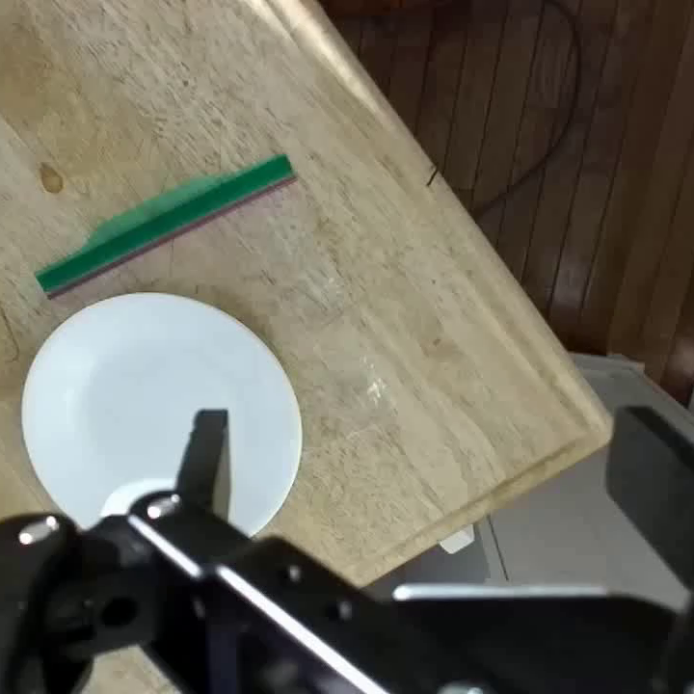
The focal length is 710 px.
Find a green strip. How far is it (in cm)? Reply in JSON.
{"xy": [173, 210], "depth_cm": 40.4}
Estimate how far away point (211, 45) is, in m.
0.38
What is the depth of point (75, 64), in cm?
38.9
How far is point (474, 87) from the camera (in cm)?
122.9
